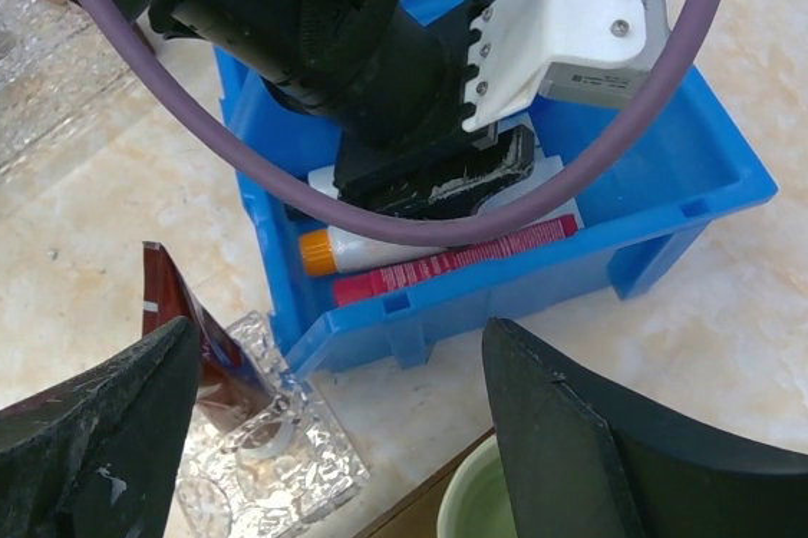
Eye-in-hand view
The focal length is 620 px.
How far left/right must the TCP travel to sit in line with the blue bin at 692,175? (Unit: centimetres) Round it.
17 centimetres to the right
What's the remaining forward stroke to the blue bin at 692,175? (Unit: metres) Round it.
about 0.14 metres
